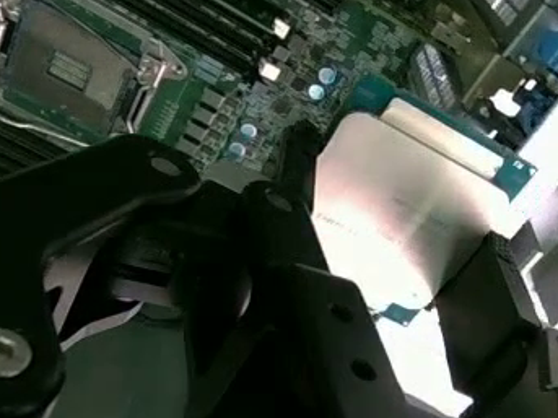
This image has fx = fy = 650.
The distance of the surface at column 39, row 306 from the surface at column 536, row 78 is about 0.178 meters.
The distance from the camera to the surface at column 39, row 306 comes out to 0.074 meters.
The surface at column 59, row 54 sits 0.331 meters from the camera.
